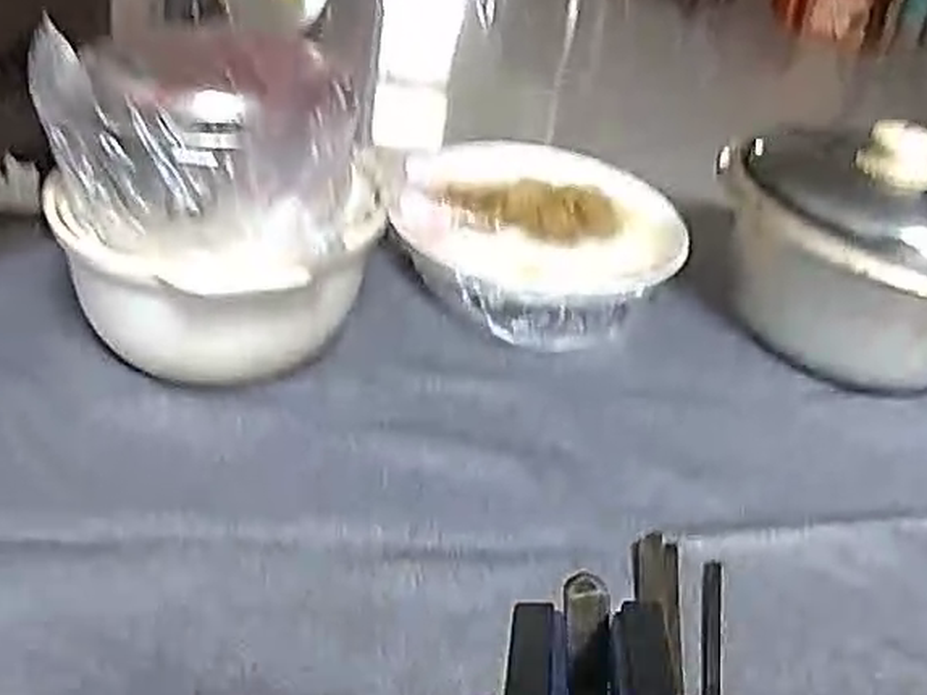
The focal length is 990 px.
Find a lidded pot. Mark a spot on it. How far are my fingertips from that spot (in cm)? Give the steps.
Where the fingertips would meet: pixel (567, 635), depth ≈ 13.1 cm
Lidded pot: pixel (872, 270), depth ≈ 52.3 cm
Ahead = object depth - fingertip depth = 52.3 - 13.1 = 39.2 cm
Right of the fingertips ≈ 16.6 cm
Down from the fingertips ≈ -9.3 cm
Straight-line distance = √(ahead² + right² + down²) = √(39.2² + 16.6² + (-9.3)²) = 43.6 cm
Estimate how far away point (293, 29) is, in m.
2.44
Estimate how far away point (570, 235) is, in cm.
64.9
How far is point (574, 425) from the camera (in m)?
0.51
